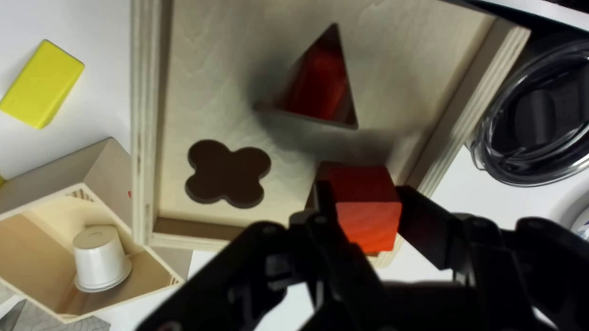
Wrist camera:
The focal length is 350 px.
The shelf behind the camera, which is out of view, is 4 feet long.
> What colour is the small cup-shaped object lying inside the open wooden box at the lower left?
White
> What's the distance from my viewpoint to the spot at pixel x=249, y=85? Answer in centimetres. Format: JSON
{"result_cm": 13.8}
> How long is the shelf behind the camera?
The shelf behind the camera is 4 feet long.
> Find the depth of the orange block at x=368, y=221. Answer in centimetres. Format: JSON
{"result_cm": 15.5}
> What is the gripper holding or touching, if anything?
The gripper is holding a red-orange block.
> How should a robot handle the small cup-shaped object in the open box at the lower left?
It should grip it gently around its sides so that it doesn't get crushed.
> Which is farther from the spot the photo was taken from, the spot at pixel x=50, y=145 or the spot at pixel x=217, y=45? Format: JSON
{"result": "spot at pixel x=50, y=145"}
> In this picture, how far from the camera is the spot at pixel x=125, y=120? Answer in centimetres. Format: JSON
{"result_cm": 28.5}
